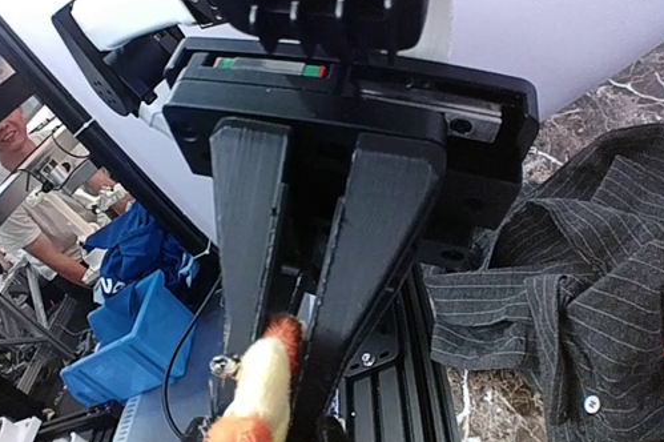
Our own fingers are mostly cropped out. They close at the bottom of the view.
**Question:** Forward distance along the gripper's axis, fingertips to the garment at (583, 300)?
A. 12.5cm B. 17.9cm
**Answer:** A. 12.5cm

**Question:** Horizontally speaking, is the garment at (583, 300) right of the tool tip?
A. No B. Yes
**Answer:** B. Yes

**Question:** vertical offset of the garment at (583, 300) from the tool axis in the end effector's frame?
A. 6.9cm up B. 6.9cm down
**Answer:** B. 6.9cm down

